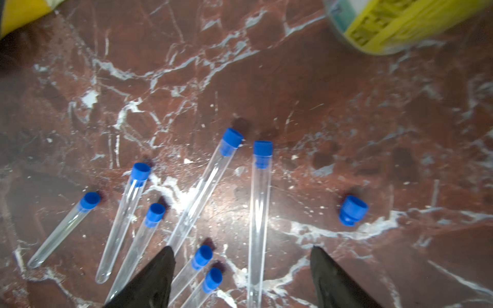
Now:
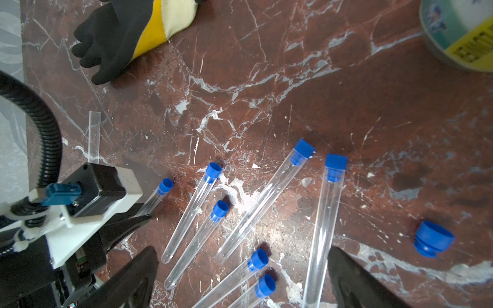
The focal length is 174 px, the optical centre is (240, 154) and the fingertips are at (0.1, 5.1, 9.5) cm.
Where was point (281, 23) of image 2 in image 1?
out of view
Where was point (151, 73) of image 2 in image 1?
[38, 55]
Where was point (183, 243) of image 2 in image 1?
[121, 256]
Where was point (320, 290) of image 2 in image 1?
[261, 270]
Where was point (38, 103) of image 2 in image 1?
out of view
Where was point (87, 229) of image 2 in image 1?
out of view
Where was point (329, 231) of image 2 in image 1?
[264, 215]
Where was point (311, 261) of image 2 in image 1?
[251, 246]
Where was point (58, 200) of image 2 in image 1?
out of view
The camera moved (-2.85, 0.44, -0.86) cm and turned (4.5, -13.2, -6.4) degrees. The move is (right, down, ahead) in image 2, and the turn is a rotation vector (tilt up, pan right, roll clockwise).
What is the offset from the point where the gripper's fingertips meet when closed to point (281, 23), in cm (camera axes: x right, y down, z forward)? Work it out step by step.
Match in image 1: out of view, so can't triangulate
Depth by eye ≈ 15.9 cm
Right of the camera ≈ 3.7 cm
Down from the camera ≈ -11.3 cm
From the fingertips = (right, down, depth) − fingertips = (3.7, -11.3, 15.9) − (0.1, 5.1, 9.5) = (3.6, -16.4, 6.4) cm
Would the fingertips close on that exact spot? no
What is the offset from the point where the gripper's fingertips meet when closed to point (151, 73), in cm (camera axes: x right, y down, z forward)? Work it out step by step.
Match in image 1: (38, 55)
Lens distortion: small
With the camera's turn undone = (38, 55) rotated by (-4.5, 13.2, 6.4) degrees = (127, 73)
Disparity in x = 127 − 151 = -24 px
Pixels from centre = 127 − 240 = -113 px
Depth = (focal length × move right − pixels from centre × move ahead) ÷ disparity = (174 × (-2.85) − (-113) × (-0.86)) ÷ (-24) = (-495.9 − 97.18) ÷ (-24) = -593.08 ÷ (-24) = 24.7 cm
Right of the camera ≈ -12.8 cm
Down from the camera ≈ -10.8 cm
From the fingertips = (right, down, depth) − fingertips = (-12.8, -10.8, 24.7) − (0.1, 5.1, 9.5) = (-12.9, -15.9, 15.2) cm
Would the fingertips close on that exact spot? no
